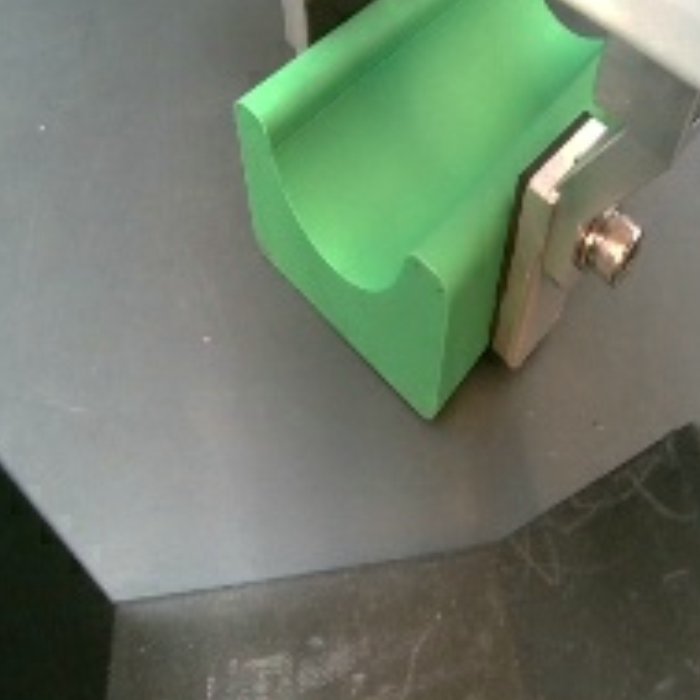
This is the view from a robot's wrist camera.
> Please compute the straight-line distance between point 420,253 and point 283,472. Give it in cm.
Around 4.6 cm.
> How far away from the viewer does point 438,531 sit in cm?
I'd say 11.9 cm.
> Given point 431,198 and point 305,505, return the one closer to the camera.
Point 305,505, by the look of it.
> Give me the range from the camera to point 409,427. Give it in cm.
Roughly 13.0 cm from the viewpoint.
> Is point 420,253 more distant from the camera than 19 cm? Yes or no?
no
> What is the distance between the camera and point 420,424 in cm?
13.0 cm from the camera.
